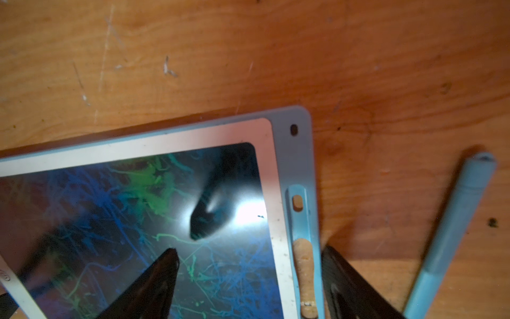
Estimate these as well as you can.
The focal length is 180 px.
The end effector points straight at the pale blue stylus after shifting 8.6cm right and 1.0cm down.
